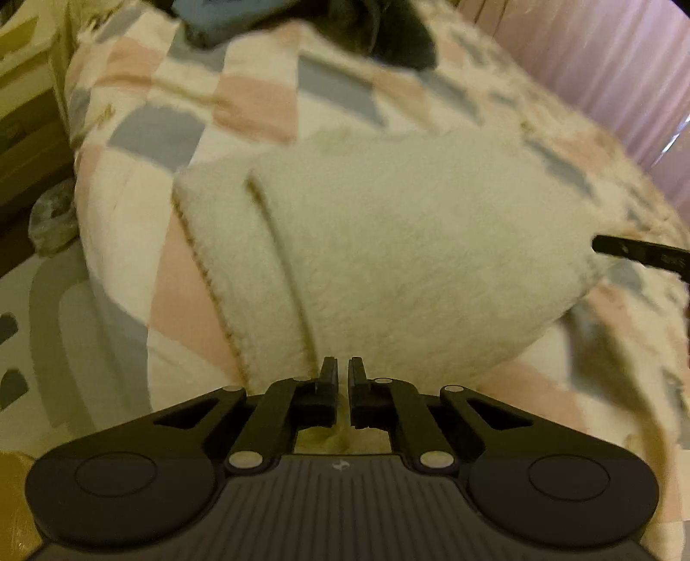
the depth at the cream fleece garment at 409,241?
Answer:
10 inches
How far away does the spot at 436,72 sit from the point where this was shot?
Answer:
21 inches
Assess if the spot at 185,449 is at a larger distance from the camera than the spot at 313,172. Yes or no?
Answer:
No
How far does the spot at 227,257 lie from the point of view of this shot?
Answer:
8 inches
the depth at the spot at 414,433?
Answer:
3 inches
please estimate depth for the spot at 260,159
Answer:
11 inches
